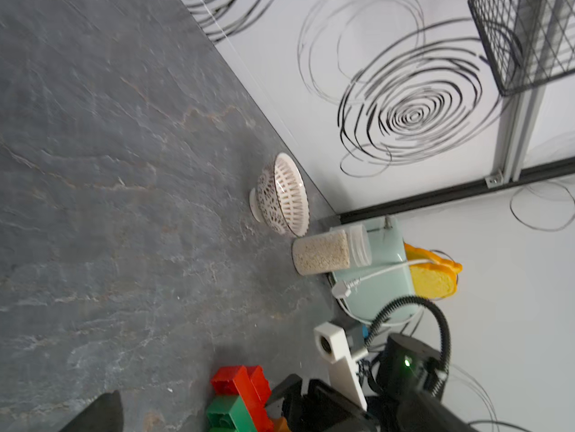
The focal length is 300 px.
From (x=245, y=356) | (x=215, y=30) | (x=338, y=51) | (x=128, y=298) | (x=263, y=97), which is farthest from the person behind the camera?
(x=263, y=97)

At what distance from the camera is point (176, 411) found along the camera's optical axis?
0.788 ft

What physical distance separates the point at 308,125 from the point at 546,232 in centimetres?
59.1

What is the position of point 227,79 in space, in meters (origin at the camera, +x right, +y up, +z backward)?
(-0.091, 0.186, -0.452)

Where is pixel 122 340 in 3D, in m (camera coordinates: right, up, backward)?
(-0.123, -0.087, -0.211)

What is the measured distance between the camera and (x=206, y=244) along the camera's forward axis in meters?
0.33

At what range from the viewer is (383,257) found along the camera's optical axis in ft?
2.01

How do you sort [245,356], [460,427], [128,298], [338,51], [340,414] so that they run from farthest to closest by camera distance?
[338,51] > [245,356] > [340,414] > [128,298] > [460,427]

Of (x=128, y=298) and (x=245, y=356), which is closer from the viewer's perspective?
(x=128, y=298)

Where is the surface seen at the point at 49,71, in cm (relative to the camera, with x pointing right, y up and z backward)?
(-17.0, 9.6, -20.7)

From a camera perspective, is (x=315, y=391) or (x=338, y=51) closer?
(x=315, y=391)

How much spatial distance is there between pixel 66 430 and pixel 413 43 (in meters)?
0.59

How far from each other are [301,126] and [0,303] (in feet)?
1.85

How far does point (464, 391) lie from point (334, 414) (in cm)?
52.7

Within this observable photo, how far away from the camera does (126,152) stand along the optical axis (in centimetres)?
25.4

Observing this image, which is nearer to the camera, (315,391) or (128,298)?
(128,298)

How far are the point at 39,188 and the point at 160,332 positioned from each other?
0.14 metres

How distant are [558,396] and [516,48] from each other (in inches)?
23.91

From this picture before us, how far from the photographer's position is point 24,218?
17.2 cm

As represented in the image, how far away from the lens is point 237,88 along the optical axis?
47.7cm

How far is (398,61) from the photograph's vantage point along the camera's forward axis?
20.96 inches

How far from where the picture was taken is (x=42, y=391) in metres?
0.16

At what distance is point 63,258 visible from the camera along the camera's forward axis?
187mm
